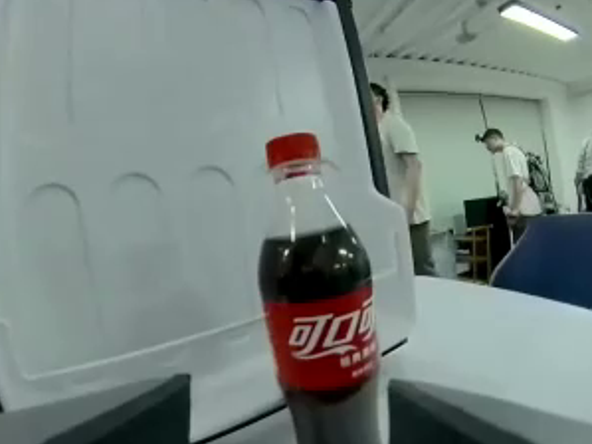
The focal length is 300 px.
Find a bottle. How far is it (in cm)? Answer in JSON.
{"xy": [315, 266], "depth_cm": 14.2}
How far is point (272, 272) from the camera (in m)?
0.152
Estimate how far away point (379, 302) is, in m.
0.264
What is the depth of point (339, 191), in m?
0.303
